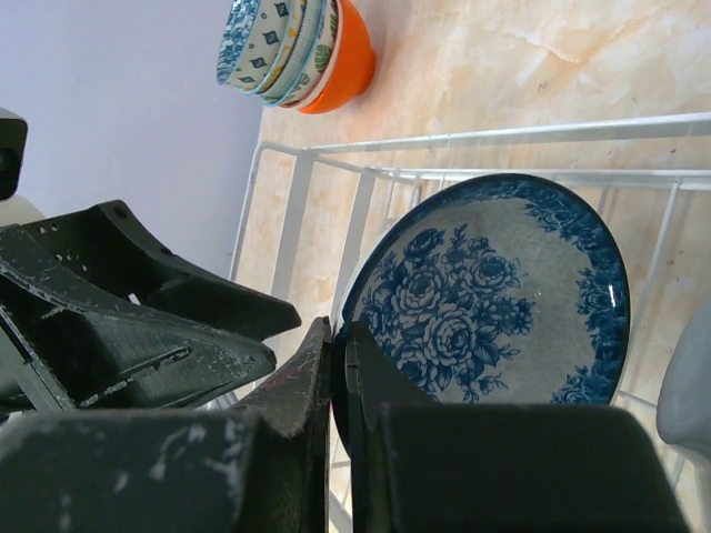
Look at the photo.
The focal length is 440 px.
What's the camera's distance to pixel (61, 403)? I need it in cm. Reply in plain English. Measured from the camera, pixel (61, 403) is 17cm away.
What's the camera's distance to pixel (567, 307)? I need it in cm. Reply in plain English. Measured from the camera, pixel (567, 307) is 16cm away.
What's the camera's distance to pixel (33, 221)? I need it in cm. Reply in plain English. Measured from the camera, pixel (33, 221) is 21cm away.
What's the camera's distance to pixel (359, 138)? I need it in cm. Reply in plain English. Measured from the camera, pixel (359, 138) is 45cm away.
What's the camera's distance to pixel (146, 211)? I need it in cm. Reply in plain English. Measured from the camera, pixel (146, 211) is 73cm away.
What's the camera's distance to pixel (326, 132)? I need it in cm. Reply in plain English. Measured from the camera, pixel (326, 132) is 51cm away.
